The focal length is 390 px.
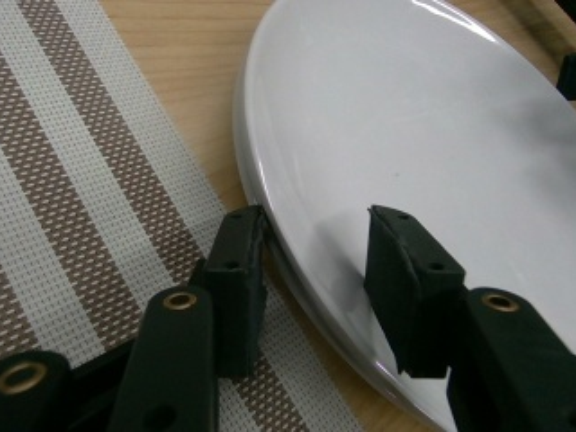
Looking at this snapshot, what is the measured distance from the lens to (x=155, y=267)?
106 millimetres

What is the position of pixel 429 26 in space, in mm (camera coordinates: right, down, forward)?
(72, -97, 200)

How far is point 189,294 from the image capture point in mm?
67

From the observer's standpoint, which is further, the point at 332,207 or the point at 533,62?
the point at 533,62

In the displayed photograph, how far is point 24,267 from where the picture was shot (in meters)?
0.092

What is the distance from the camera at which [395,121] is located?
0.175 metres

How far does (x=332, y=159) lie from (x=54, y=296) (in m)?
0.095

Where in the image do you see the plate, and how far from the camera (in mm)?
[436, 135], 185 mm

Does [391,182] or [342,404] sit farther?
[391,182]

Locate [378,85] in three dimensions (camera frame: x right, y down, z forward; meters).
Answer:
(0.041, -0.059, 0.177)

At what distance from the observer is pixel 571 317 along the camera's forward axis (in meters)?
0.167

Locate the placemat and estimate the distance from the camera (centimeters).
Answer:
[31,180], 10.1 centimeters

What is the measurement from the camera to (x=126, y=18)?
0.461 ft

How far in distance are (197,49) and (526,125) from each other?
0.575ft

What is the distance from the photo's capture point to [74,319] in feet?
0.301

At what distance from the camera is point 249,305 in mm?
72

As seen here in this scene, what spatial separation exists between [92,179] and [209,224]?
0.116 ft

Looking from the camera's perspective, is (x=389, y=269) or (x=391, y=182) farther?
(x=391, y=182)

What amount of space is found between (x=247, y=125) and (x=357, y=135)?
0.070 m
